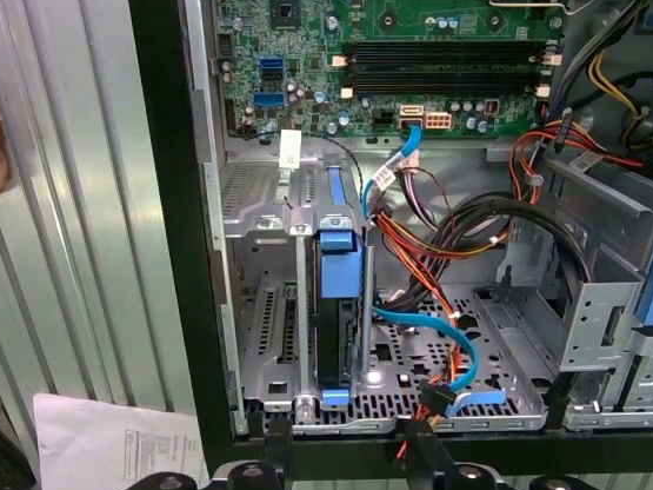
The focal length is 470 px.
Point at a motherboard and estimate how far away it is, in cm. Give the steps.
Location: (337, 52)
Edges: (218, 53), (558, 53)
Size in the image = 558 − 218 = 340 px
Physical size ≈ 23.7 cm
Depth = focal length × physical size ÷ size in the image = 470 × 23.7 ÷ 340 = 32.8 cm
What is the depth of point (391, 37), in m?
0.327
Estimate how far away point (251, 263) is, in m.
0.419
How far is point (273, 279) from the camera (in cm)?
42.5
